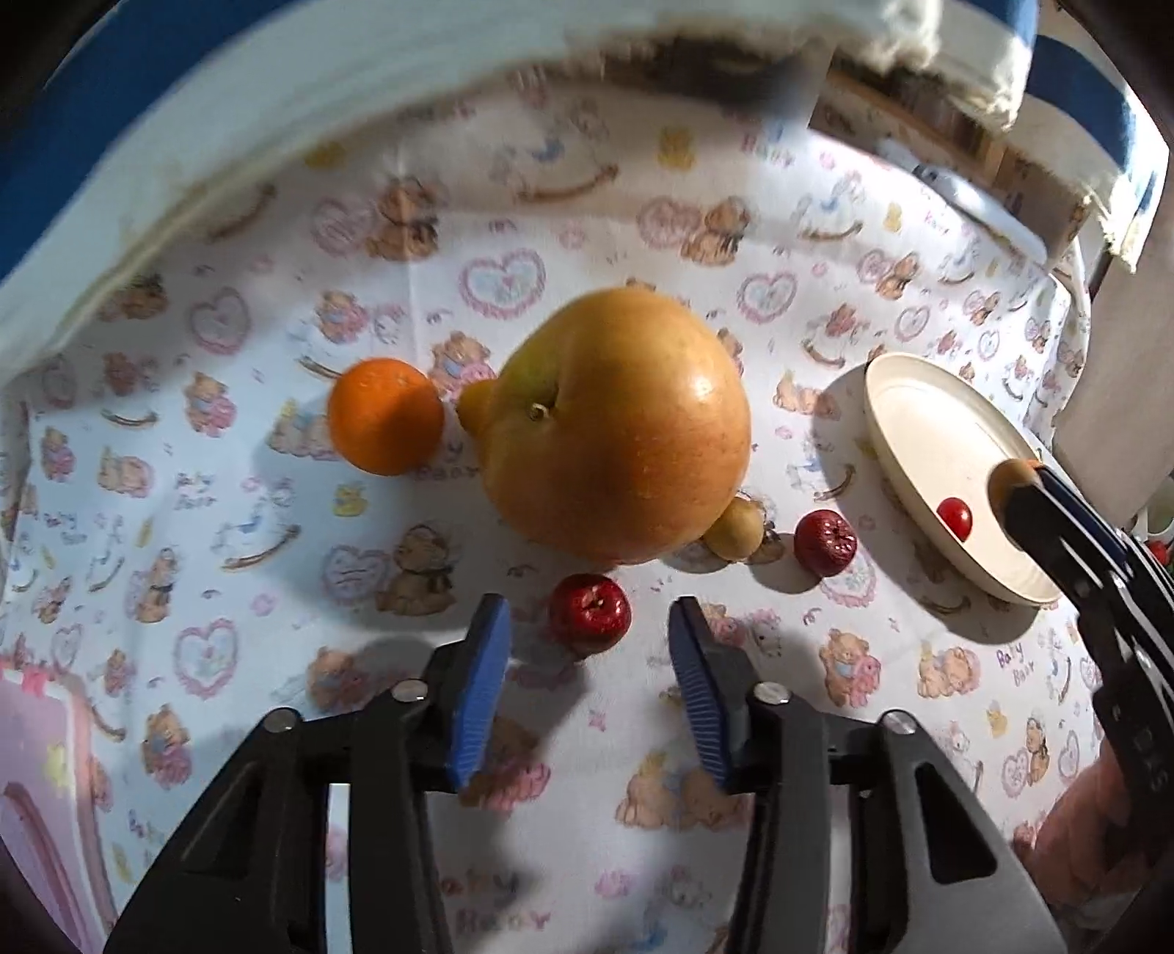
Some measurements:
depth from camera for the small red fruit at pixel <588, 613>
approx. 13.3 cm

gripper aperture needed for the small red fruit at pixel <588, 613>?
approx. 2.6 cm

